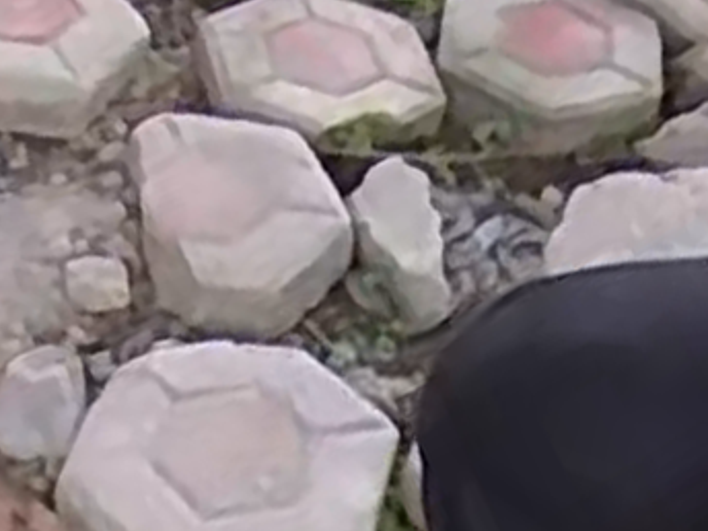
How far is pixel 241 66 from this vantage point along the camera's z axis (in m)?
1.36

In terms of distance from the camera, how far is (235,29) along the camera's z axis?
4.553 feet

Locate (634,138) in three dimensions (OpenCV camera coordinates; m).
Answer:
(0.247, -0.112, 1.402)

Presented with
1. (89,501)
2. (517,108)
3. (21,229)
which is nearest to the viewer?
(89,501)

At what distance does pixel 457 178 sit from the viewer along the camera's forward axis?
1.35 m

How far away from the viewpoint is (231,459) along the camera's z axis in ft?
3.39

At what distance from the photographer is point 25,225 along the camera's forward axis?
1202 mm

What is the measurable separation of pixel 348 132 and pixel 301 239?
0.559 feet

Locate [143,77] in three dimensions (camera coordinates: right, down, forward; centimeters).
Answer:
(-18.3, -16.4, 138.2)

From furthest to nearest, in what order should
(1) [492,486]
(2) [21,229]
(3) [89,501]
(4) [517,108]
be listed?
(4) [517,108] → (2) [21,229] → (3) [89,501] → (1) [492,486]

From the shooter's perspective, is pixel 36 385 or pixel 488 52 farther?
pixel 488 52

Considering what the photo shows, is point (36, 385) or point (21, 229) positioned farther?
point (21, 229)

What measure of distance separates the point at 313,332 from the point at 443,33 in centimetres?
38.2

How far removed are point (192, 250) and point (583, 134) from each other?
0.41 m

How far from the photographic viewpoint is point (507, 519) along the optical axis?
54.1cm

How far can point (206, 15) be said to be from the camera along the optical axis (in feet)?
4.64

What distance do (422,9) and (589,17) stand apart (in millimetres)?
158

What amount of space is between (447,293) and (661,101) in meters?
0.34

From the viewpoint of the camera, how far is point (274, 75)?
1361 millimetres

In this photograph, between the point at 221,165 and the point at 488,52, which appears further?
the point at 488,52

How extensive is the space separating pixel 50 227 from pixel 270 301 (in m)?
0.18

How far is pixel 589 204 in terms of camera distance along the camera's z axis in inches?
51.89

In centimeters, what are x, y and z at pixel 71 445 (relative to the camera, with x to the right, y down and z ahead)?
(-18.1, 11.4, 103.6)
